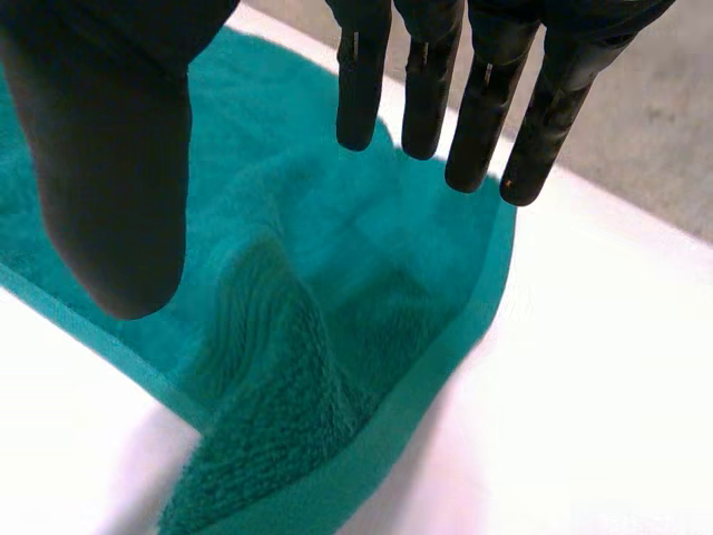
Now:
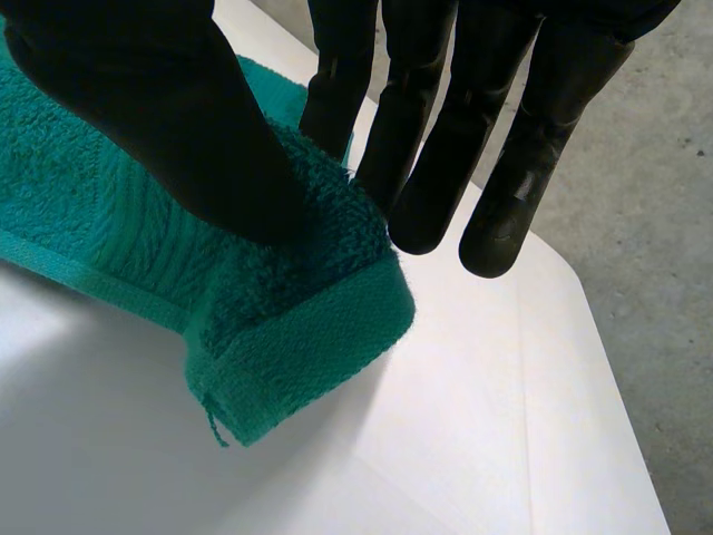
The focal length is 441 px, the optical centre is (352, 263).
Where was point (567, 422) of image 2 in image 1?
out of view
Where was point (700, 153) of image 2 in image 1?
out of view
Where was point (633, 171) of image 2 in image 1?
out of view
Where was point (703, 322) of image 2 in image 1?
out of view
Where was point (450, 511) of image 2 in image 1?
out of view
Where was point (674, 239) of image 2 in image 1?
out of view
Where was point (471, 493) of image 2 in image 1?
out of view
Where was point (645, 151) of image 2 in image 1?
out of view
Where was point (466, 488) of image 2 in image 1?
out of view
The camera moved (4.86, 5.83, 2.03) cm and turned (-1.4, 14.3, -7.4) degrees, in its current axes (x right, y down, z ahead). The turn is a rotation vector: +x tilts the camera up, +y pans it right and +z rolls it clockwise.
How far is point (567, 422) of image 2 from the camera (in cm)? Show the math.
Match in image 1: out of view, so can't triangulate
Depth by eye ≈ 29.5 cm
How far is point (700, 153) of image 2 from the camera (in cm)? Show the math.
Match in image 1: out of view, so can't triangulate
Depth by eye ≈ 55.2 cm
